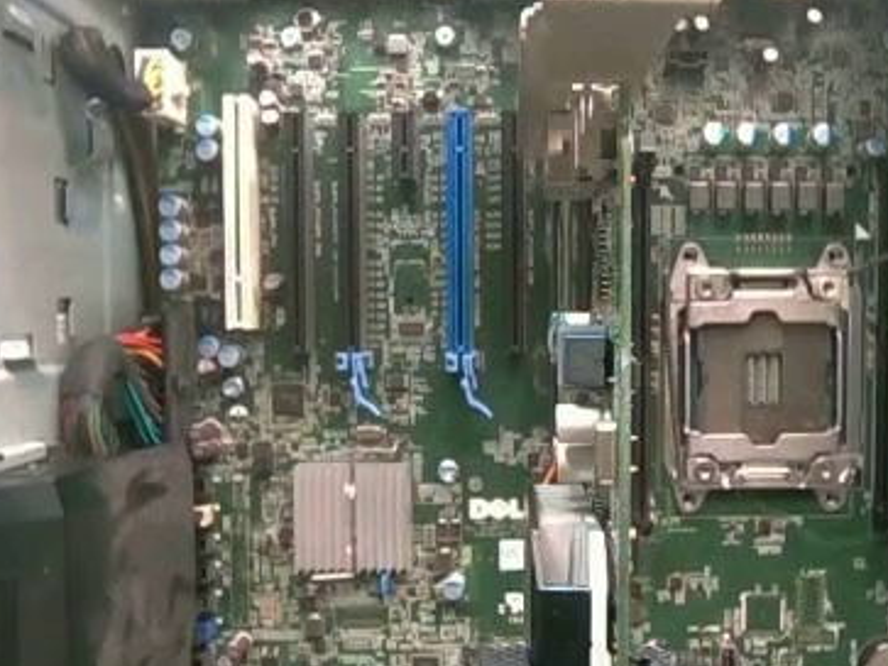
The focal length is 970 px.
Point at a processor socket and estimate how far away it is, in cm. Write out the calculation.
Location: (764, 415)
Edge pixels: (764, 268), (764, 488)
Span in pixels = 488 - 268 = 220 px
True span: about 8.4 cm
Distance = focal length * true span / span in pixels = 970 * 8.4 / 220 = 37.0 cm
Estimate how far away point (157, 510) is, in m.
0.316
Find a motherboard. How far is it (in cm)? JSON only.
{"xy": [754, 314], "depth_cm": 36.8}
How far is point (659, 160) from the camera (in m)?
0.367
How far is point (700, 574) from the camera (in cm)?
37.6
